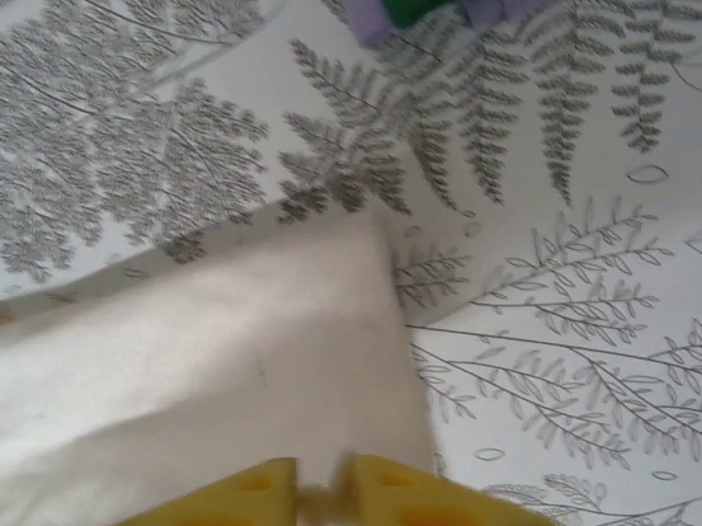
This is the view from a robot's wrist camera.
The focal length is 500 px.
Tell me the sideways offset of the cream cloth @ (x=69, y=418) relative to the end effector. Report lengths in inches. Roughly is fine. Roughly 3 inches left.
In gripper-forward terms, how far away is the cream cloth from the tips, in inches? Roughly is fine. Still 3 inches.
